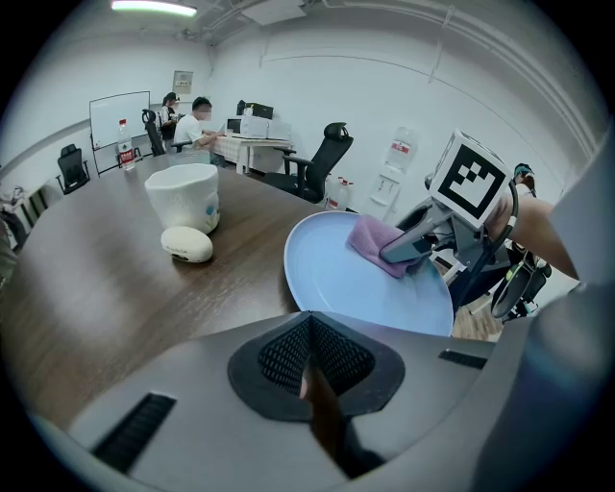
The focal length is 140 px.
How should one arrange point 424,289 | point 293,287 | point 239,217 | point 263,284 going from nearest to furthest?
point 293,287
point 263,284
point 424,289
point 239,217

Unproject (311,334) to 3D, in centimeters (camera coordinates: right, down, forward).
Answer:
(0.2, 6.9, 10.0)

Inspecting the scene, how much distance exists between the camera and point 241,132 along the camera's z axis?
1318mm

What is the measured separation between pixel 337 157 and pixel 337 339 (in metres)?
1.355

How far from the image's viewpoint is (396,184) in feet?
5.099

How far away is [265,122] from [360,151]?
4.171 feet

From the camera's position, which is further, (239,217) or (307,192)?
(307,192)

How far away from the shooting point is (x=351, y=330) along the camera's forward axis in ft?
0.265

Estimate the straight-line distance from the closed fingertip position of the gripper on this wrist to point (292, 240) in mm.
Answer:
95

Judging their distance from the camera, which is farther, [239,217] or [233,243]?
[239,217]

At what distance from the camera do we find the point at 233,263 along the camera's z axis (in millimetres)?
172

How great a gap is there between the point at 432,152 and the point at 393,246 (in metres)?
2.066

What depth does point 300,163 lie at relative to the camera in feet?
3.280

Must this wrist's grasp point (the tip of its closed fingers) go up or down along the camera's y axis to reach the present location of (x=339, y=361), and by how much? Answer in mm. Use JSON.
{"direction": "down", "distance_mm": 21}

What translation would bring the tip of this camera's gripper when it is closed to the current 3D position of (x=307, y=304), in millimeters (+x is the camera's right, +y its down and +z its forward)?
(-9, 8, 31)

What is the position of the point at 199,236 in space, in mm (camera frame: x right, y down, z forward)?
(-131, -8, 150)

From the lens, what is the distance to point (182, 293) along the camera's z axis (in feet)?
0.406

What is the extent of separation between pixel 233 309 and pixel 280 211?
0.674ft

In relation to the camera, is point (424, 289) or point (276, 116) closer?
point (424, 289)

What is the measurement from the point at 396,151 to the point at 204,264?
2099mm

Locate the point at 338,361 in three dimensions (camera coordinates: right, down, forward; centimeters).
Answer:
(1.9, 7.5, 7.6)

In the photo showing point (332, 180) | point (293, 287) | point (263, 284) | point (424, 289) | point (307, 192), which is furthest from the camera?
point (332, 180)

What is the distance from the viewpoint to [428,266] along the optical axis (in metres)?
0.205

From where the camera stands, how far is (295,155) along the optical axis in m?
2.191

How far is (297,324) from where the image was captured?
0.091 metres

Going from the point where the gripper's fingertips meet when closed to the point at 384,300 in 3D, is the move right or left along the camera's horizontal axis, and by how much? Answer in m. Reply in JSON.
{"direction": "right", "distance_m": 0.092}

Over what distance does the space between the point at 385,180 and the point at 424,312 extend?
187.4cm
